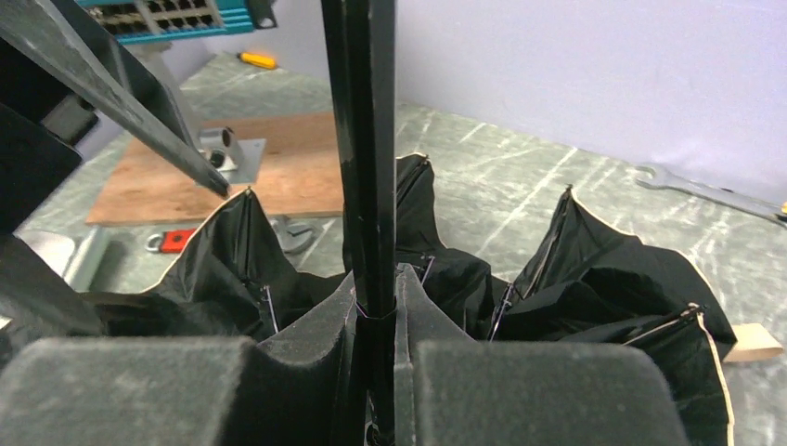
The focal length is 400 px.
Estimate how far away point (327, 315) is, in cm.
9.3
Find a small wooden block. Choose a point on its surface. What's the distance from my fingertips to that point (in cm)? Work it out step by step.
Where the fingertips would meet: at (385, 272), depth ≈ 14.9 cm
Small wooden block: at (754, 341), depth ≈ 41.6 cm
Forward = object depth − fingertip depth = 41.6 − 14.9 = 26.7 cm
Right of the fingertips ≈ 37.4 cm
Down from the fingertips ≈ 10.7 cm
Distance = √(forward² + right² + down²) = √(26.7² + 37.4² + 10.7²) = 47.2 cm
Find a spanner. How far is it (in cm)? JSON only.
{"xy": [705, 191], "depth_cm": 54.2}
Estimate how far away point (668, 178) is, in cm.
56.1
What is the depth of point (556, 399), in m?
0.030
